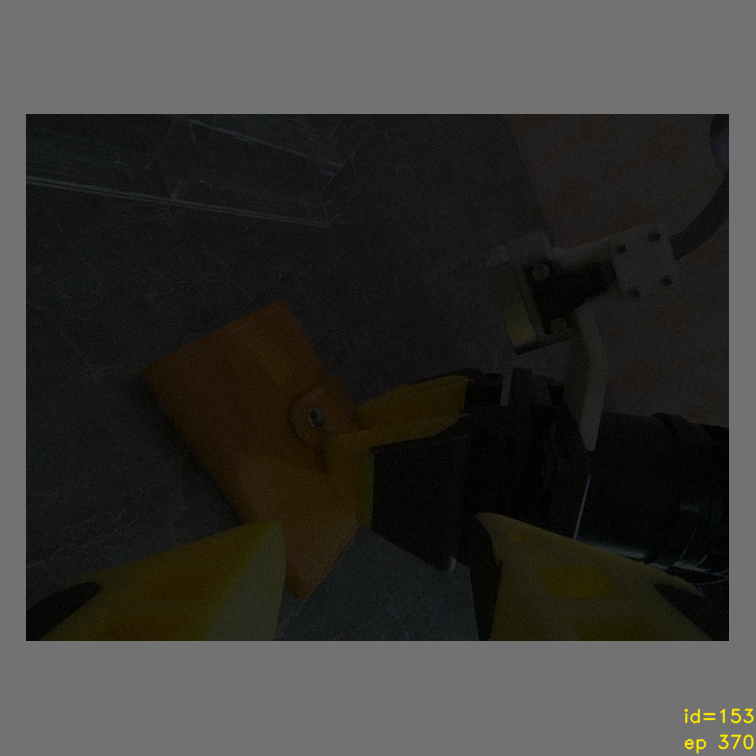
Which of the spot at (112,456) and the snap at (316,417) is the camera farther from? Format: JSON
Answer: {"answer": "snap at (316,417)"}
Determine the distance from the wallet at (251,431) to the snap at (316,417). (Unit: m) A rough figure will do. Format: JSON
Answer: {"answer_m": 0.03}
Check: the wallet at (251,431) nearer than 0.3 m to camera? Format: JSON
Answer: {"answer": true}
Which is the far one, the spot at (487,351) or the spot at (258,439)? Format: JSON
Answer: {"answer": "spot at (487,351)"}
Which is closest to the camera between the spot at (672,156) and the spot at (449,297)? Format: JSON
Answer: {"answer": "spot at (449,297)"}
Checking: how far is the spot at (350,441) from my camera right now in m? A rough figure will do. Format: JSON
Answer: {"answer_m": 0.17}
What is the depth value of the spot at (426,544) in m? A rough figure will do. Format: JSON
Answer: {"answer_m": 0.16}
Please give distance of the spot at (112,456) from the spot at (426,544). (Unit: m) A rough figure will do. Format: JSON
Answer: {"answer_m": 0.12}
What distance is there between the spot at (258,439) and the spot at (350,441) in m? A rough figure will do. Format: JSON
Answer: {"answer_m": 0.04}
